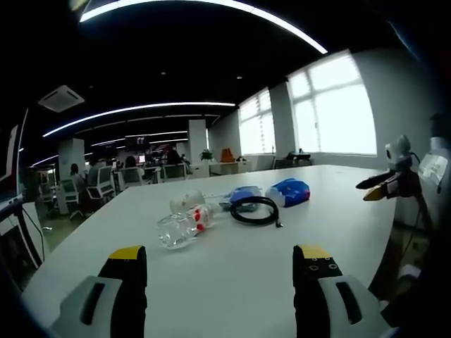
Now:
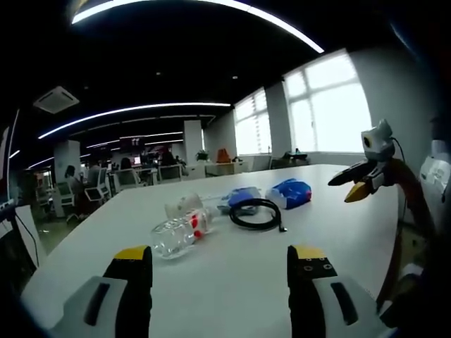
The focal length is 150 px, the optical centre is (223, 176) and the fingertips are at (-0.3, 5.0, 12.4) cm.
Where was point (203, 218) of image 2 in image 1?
[205, 213]
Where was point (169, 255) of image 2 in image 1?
[173, 245]
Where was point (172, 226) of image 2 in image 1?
[177, 219]
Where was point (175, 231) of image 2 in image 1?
[179, 223]
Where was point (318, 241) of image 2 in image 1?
[314, 238]
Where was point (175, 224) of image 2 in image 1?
[179, 217]
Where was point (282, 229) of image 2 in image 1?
[278, 224]
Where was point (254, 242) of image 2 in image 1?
[253, 237]
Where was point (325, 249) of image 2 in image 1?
[326, 247]
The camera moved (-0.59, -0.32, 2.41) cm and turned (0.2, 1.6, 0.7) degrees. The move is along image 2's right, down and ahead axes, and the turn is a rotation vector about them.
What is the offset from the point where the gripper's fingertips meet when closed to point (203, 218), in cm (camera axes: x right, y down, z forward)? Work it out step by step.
Same point in image 1: (205, 213)
Lens distortion: small
Without the rotation = (205, 213) rotated by (-0.2, -1.6, -0.7) degrees = (201, 214)
Shift in y = 214 - 218 = -4 px, too small to triangulate
Depth by eye ≈ 29.1 cm
Right of the camera ≈ -4.1 cm
Down from the camera ≈ 8.3 cm
Offset = (right, down, depth) - fingertips = (-4.1, 8.3, 29.1) - (-0.3, 5.0, 12.4) = (-3.8, 3.3, 16.7) cm
Between the fingers? no
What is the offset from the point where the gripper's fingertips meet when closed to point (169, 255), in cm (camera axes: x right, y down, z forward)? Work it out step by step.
Same point in image 1: (173, 245)
Lens distortion: too large to triangulate
Depth by eye ≈ 22.0 cm
Right of the camera ≈ -9.3 cm
Down from the camera ≈ 13.5 cm
Offset = (right, down, depth) - fingertips = (-9.3, 13.5, 22.0) - (-0.3, 5.0, 12.4) = (-9.0, 8.5, 9.6) cm
Between the fingers? no
